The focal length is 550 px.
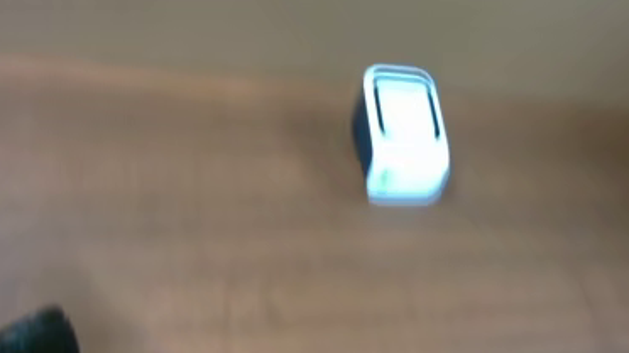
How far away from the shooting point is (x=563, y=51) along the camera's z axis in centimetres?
72.7

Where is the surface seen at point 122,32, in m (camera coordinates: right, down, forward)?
(-0.211, -0.160, 0.617)

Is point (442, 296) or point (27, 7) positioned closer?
point (442, 296)

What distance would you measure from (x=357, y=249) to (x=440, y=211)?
11.6 cm

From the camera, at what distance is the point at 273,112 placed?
0.651 m

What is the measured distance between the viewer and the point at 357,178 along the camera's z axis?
2.008 feet

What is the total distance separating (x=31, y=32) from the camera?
1.981ft

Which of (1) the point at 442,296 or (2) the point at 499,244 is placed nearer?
(1) the point at 442,296

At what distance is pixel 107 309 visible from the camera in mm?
458

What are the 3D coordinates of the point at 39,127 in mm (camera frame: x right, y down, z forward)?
(-271, -50, 565)

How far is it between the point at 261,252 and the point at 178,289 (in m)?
0.081

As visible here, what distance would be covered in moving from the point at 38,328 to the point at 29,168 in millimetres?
496

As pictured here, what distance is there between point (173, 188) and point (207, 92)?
5.95 inches

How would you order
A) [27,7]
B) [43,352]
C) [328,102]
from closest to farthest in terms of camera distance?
[43,352] < [27,7] < [328,102]

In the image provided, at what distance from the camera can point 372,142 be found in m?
0.563

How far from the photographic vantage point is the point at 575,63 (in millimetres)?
747

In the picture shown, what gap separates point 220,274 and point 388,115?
23.2 centimetres

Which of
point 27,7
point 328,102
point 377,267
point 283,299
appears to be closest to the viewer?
point 283,299

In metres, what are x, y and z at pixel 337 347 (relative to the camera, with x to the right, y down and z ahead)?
(0.021, 0.144, 0.475)

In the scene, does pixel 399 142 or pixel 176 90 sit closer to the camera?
pixel 399 142

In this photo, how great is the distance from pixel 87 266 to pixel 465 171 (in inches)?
16.55

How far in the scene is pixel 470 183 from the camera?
2.113 feet

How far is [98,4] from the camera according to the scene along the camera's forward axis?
1.925 feet
